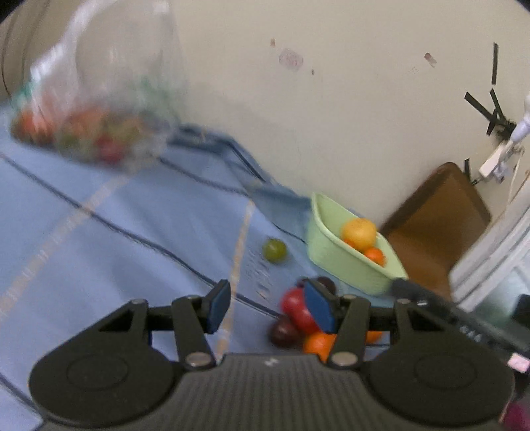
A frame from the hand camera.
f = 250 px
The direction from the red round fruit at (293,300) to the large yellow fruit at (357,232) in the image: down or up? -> up
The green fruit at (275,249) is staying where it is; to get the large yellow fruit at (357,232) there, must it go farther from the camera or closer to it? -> closer
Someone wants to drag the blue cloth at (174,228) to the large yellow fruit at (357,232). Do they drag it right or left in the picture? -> right
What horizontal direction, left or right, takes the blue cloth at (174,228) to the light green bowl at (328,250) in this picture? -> right
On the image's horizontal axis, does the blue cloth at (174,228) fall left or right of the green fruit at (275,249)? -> left
